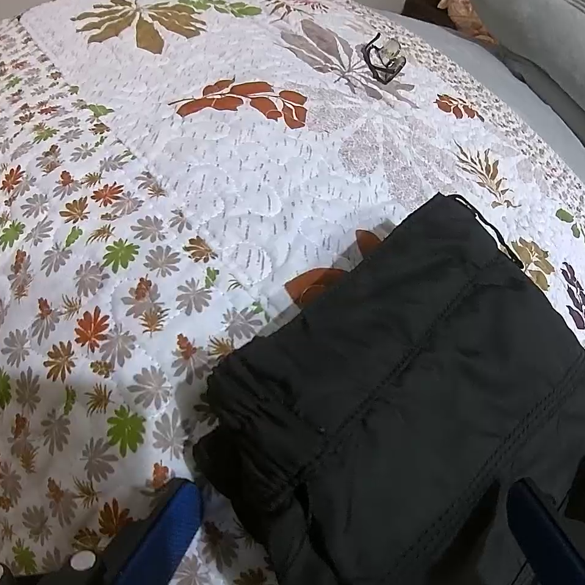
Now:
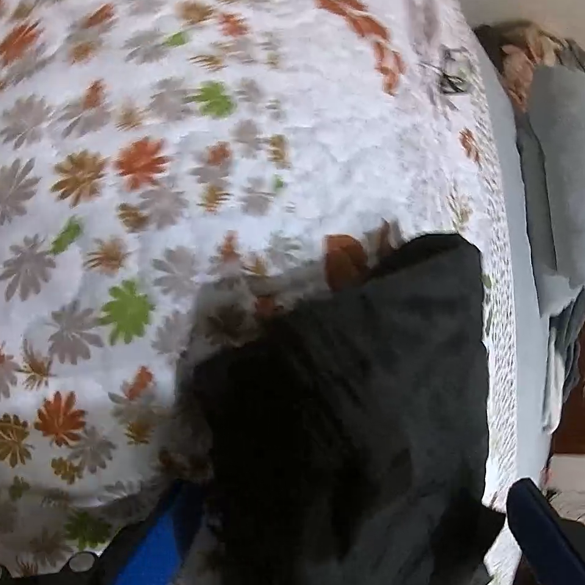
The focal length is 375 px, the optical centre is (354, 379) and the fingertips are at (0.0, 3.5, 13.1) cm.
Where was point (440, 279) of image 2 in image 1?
[407, 251]
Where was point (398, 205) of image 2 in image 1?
[379, 207]
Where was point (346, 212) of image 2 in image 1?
[301, 252]
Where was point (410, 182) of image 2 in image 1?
[384, 179]
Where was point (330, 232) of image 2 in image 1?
[289, 278]
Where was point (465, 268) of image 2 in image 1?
[436, 224]
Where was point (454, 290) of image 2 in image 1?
[432, 252]
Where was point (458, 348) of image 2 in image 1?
[473, 306]
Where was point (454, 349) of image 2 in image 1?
[466, 310]
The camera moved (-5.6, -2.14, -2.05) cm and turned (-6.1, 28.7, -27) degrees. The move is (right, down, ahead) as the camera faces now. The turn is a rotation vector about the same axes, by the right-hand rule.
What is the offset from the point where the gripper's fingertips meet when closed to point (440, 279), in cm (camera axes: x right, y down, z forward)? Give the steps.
Same point in image 1: (407, 251)
Lens distortion: small
Corrected for the turn = (407, 251) rotated by (6.1, -28.7, 27) degrees = (286, 198)
Shift in x = 286 - 440 = -154 px
Pixels from centre = 286 - 354 = -68 px
Depth = (focal length * move right - pixels from centre * move ahead) / shift = (375 * (-5.6) - (-68) * (-2.05)) / (-154) = (-2100 - 139.4) / (-154) = -2239.4 / (-154) = 14.5 cm
Right of the camera: about 3.4 cm
Down from the camera: about -4.1 cm
Offset = (right, down, depth) - fingertips = (3.4, -4.1, 14.5) - (0.0, 3.5, 13.1) = (3.4, -7.6, 1.4) cm
Between the fingers? no
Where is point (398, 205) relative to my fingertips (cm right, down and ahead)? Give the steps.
Same point in image 1: (379, 207)
Lens distortion: large, but it has little effect on this depth
Corrected for the turn = (379, 207) rotated by (6.1, -28.7, 27) degrees = (282, 136)
Shift in x = 282 - 398 = -116 px
Pixels from centre = 282 - 354 = -72 px
Depth = (focal length * move right - pixels from centre * move ahead) / shift = (375 * (-5.6) - (-72) * (-2.05)) / (-116) = (-2100 - 147.6) / (-116) = -2247.6 / (-116) = 19.4 cm
Right of the camera: about 2.5 cm
Down from the camera: about -9.8 cm
Offset = (right, down, depth) - fingertips = (2.5, -9.8, 19.4) - (0.0, 3.5, 13.1) = (2.5, -13.3, 6.3) cm
Between the fingers? no
